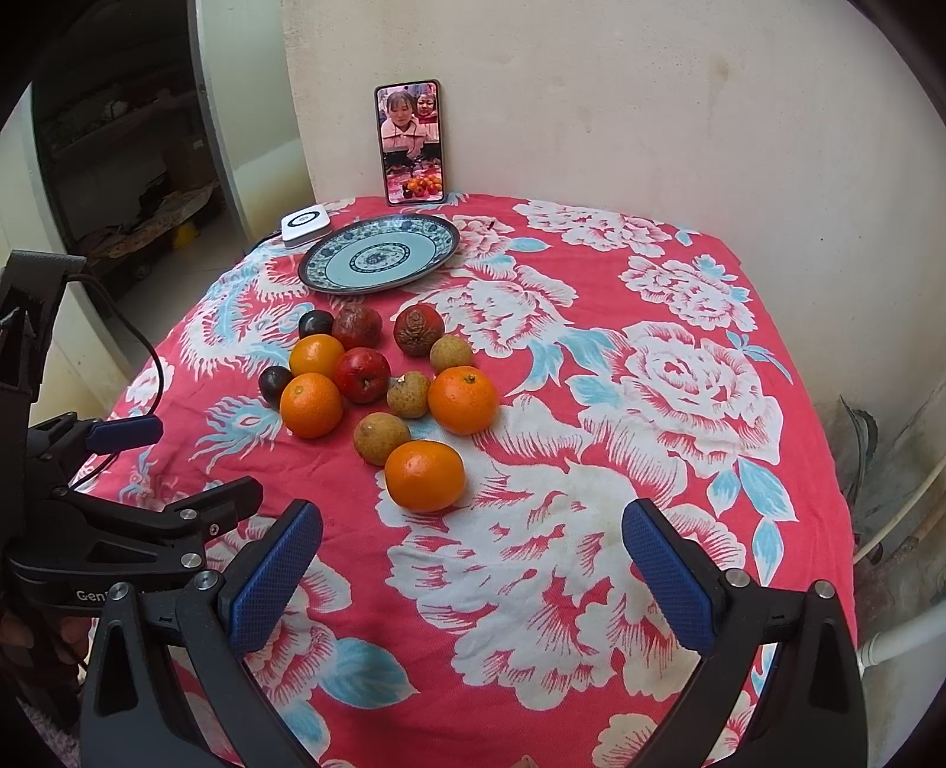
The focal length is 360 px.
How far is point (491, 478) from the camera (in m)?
0.168
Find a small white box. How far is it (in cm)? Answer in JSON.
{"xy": [307, 225], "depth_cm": 35.4}
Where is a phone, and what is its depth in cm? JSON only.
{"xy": [408, 107], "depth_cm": 31.3}
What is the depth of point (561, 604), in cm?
12.8
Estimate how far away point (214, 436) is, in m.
0.188
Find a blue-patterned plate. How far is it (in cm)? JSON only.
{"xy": [385, 251], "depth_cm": 31.4}
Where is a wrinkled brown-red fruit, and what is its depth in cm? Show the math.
Location: (418, 326)
Edge pixels: (402, 349), (433, 307)
Size in pixels = √((433 - 402)² + (349 - 307)²) = 52 px
Actual size ≈ 3.1 cm
Depth = focal length · actual size / size in pixels = 360 · 3.1 / 52 = 21.5 cm
